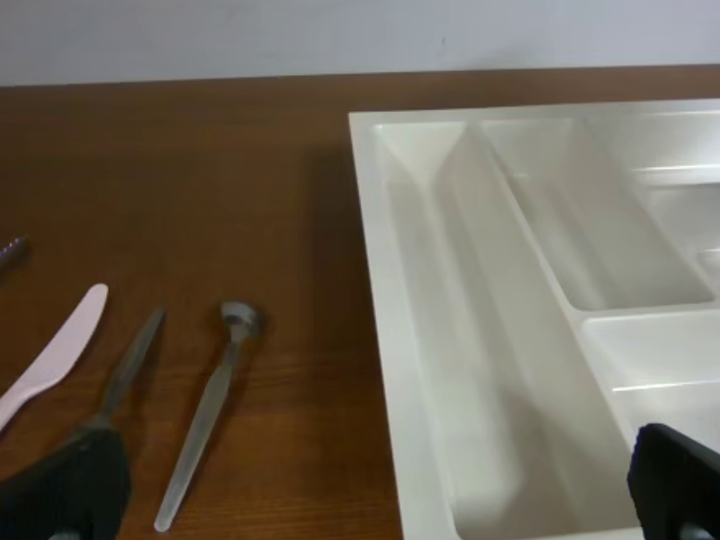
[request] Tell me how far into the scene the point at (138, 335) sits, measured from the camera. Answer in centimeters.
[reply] 31.0 cm
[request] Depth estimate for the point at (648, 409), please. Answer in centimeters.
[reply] 26.2 cm
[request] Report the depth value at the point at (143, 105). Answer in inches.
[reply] 21.3 in
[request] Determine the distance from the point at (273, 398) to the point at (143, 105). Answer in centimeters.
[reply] 39.0 cm
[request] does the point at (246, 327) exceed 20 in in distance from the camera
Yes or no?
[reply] no
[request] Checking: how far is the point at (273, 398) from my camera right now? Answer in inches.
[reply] 11.0 in
